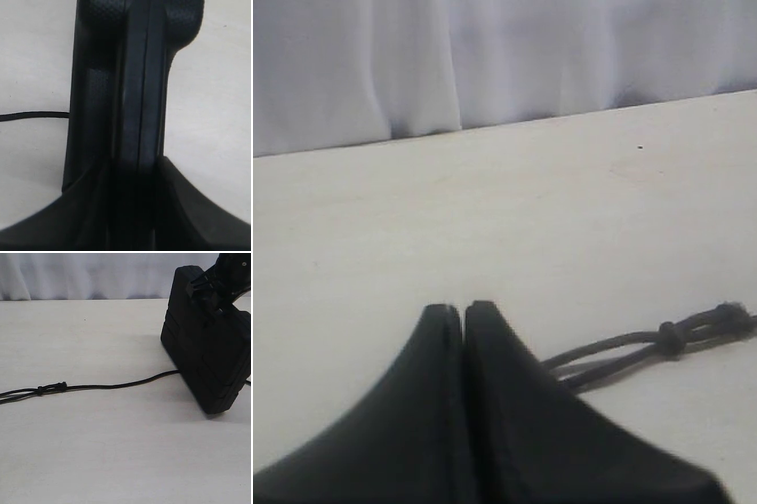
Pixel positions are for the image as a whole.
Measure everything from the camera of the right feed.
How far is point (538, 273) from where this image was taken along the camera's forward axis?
1.467 ft

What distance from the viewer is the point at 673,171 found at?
1.850 ft

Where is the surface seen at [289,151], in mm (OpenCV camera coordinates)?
(-253, -118, 637)

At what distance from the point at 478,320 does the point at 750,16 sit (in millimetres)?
694

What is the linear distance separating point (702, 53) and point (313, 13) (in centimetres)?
45.0

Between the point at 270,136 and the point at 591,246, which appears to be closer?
the point at 591,246

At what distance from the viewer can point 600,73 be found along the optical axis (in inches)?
26.30

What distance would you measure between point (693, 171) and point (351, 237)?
0.331 meters

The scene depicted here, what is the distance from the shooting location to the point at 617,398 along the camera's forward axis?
0.350 m

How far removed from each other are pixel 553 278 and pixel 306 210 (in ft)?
0.853

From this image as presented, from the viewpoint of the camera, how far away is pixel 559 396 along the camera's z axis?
0.261 feet

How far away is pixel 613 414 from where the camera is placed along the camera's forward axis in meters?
0.341

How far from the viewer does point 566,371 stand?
367 millimetres

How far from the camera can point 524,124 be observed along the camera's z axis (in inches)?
26.55

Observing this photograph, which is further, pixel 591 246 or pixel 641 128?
pixel 641 128

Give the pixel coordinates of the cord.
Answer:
(671, 336)

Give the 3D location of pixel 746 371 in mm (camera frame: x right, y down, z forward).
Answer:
(145, 72, 362)

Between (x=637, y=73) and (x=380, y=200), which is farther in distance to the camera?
(x=637, y=73)
